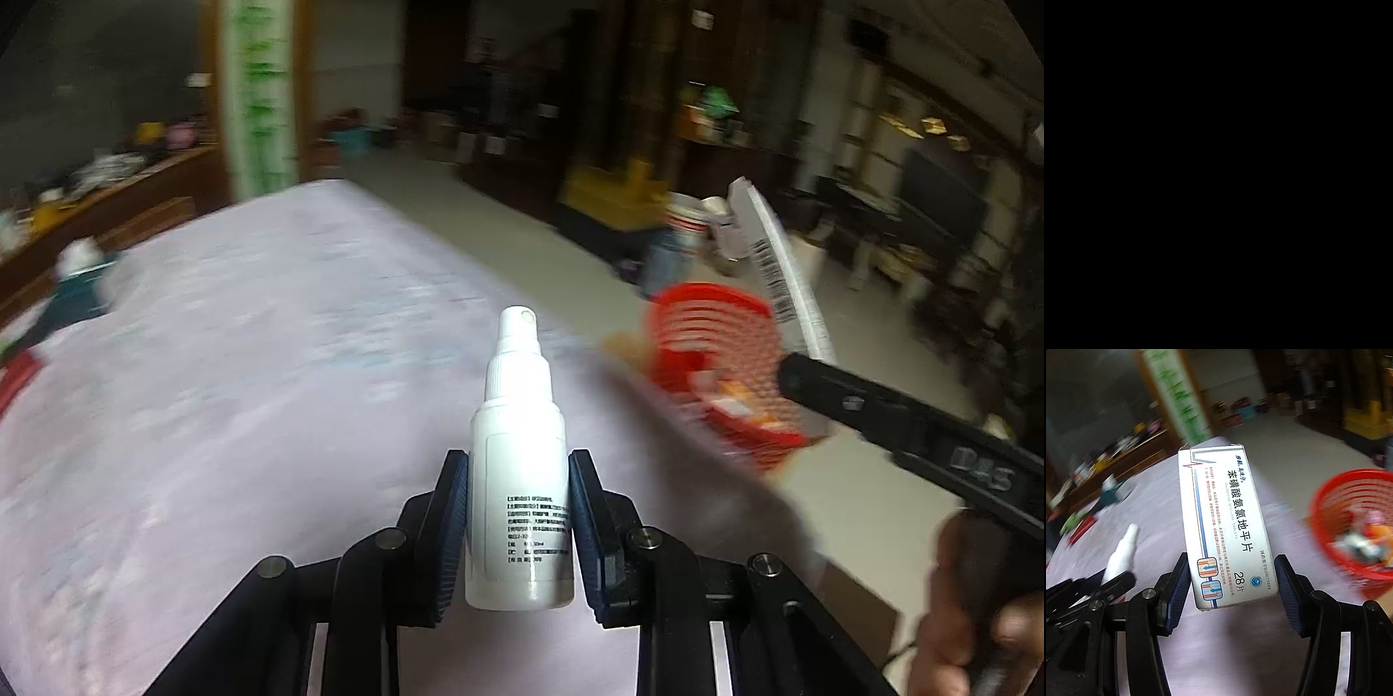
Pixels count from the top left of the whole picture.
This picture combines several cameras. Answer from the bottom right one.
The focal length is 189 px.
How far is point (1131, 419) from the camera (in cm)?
105.1
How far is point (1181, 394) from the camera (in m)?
1.079
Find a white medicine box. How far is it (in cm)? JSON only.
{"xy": [1227, 524], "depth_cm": 10.0}
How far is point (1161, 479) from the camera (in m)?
0.620
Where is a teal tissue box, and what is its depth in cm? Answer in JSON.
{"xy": [1111, 493], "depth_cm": 59.2}
